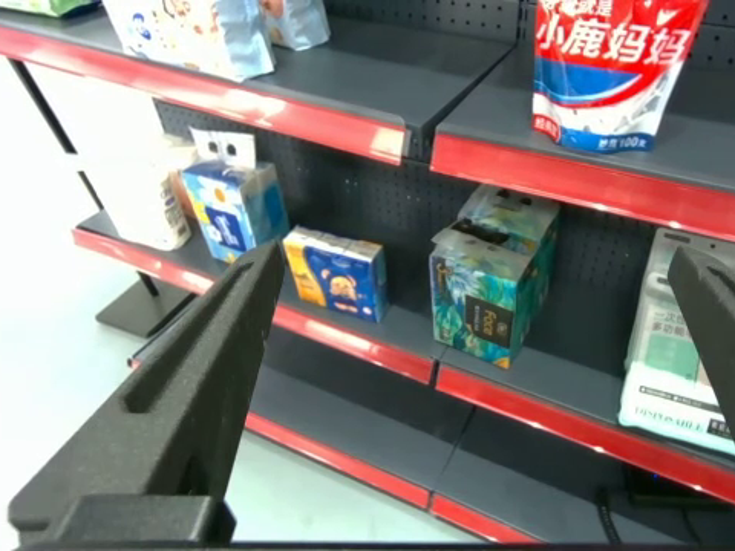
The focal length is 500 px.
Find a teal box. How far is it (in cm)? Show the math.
Position in the image: (233, 193)
Edges: (198, 218), (278, 187)
Apparent span = sqrt((278 - 198)^2 + (218 - 187)^2) = 86 px
Real span ≈ 15.2 cm
Distance from the camera = focal length * real span / apparent span = 500 * 15.2 / 86 = 88.4 cm
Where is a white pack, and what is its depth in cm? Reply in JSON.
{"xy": [668, 406], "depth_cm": 67.7}
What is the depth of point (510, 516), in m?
0.951
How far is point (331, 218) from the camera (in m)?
1.058
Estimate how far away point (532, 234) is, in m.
0.717
